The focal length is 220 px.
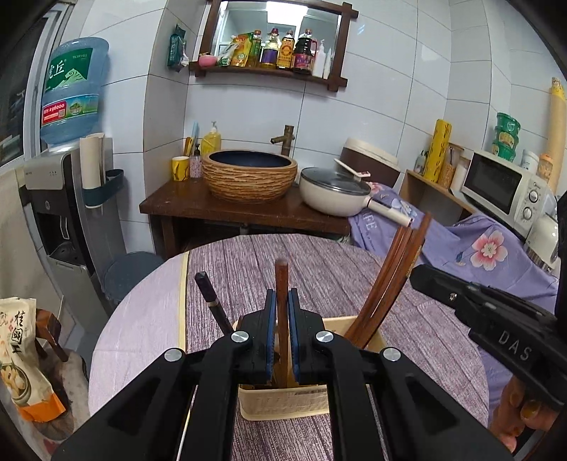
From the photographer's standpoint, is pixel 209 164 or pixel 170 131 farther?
pixel 170 131

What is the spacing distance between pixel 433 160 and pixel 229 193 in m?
1.058

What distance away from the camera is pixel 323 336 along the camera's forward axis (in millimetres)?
79

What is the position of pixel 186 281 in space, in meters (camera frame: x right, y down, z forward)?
(-0.193, 0.085, 0.401)

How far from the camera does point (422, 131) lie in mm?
989

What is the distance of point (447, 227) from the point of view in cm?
72.9

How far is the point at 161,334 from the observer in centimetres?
29.4

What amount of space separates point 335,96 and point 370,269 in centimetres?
88.5

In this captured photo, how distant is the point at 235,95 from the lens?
887 millimetres

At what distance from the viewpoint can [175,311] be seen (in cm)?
33.7

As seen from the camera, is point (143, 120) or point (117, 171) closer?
point (143, 120)

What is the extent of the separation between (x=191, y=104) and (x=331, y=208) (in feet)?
2.861

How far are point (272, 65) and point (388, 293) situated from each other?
102.0 cm

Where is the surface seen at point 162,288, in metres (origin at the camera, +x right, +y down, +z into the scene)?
(-0.238, 0.097, 0.373)

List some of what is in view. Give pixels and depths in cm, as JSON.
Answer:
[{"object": "purple-clothed desk", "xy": [318, 262], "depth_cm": 53.9}, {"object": "cream holder", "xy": [283, 400], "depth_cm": 15.2}]

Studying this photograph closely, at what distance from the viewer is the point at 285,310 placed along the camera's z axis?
11.8 centimetres

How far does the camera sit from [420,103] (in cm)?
89.7

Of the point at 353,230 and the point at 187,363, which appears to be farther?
the point at 353,230
